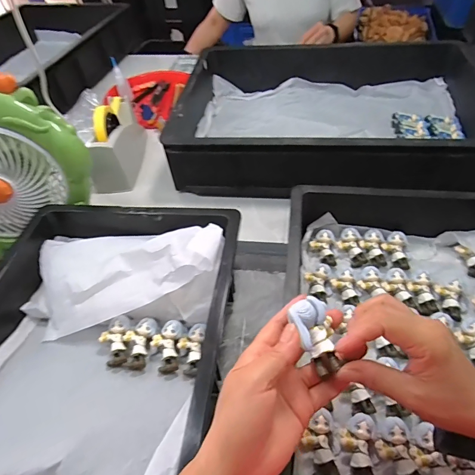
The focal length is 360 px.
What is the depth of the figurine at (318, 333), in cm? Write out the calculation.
Opposite edges: (298, 300), (336, 372)
Real span ≈ 6.7 cm
Apparent span = √((336 - 298)² + (372 - 300)²) = 81 px
Depth = focal length × real span / apparent span = 360 × 6.7 / 81 = 29.8 cm
